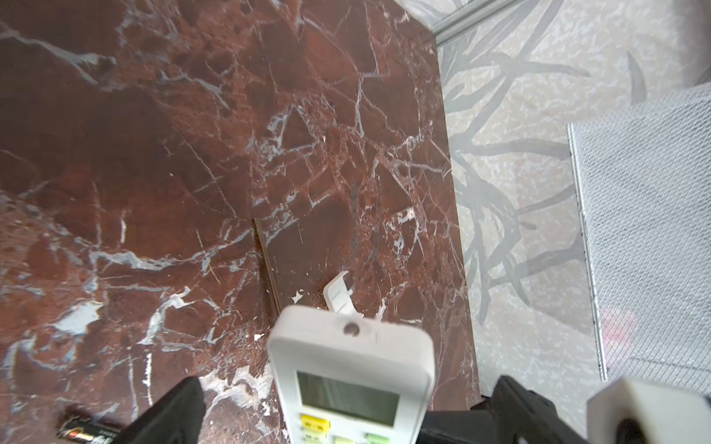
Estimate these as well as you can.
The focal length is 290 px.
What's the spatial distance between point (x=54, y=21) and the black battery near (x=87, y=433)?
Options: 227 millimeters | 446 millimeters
227 millimeters
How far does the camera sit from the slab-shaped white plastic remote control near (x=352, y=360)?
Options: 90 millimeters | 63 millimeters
90 millimeters
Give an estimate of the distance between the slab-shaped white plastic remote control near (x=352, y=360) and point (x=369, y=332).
9 millimeters.
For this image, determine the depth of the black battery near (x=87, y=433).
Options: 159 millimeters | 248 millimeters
159 millimeters
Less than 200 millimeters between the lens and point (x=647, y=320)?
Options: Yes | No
No
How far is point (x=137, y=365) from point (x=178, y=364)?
25 millimeters.
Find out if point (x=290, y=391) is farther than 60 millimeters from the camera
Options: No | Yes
Yes
